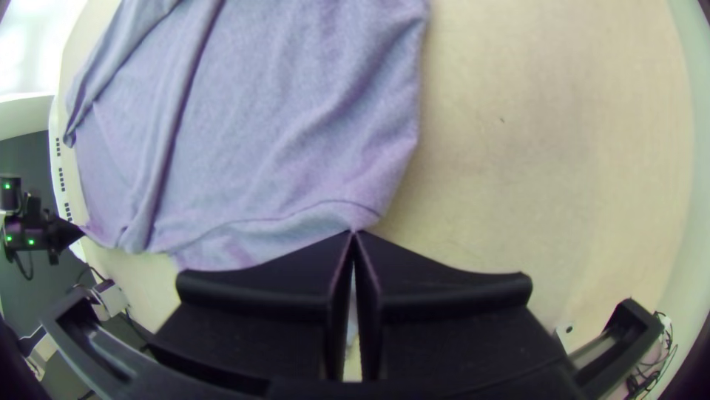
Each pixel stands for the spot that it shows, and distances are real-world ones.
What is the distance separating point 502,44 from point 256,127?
16.5 cm

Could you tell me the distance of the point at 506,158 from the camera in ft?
0.427

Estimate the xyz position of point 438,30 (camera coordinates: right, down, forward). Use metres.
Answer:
(0.047, -0.080, 0.125)

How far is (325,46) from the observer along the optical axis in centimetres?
13.8

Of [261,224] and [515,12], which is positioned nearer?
[515,12]

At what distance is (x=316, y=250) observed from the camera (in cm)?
7.4

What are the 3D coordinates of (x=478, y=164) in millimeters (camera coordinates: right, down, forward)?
(71, -3, 135)

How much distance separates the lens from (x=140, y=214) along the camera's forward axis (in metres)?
0.191

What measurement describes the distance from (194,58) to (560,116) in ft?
0.876

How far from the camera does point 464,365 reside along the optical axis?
2.7cm

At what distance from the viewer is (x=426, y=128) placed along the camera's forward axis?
13.7 centimetres

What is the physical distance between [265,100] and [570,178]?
0.680 feet

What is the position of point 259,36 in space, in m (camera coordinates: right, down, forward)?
(-0.066, -0.091, 0.147)

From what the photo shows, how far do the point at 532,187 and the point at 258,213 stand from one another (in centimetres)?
18.1

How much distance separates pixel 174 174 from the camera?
18.7cm

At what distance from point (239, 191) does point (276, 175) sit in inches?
1.45

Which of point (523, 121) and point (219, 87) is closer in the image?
point (523, 121)

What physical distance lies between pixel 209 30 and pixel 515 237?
26.8 centimetres

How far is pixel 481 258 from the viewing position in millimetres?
144

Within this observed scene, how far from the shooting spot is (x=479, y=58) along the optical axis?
12.3 cm
